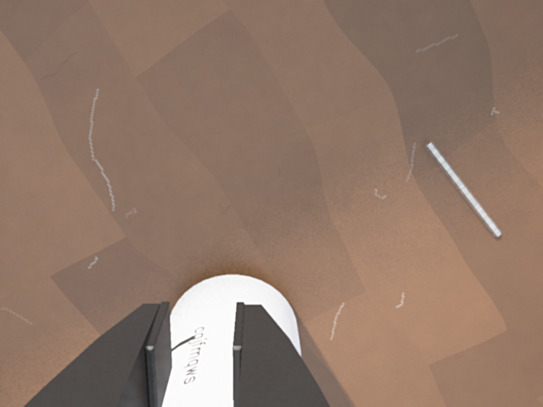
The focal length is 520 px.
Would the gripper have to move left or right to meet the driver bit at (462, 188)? Right, I think.
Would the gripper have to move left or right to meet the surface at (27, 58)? Left, I think.
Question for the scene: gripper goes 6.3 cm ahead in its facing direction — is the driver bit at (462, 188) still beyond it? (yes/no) yes
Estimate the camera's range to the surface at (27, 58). The depth is 18.4 cm.
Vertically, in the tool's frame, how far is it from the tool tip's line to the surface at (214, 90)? Looks like 3.7 cm up.
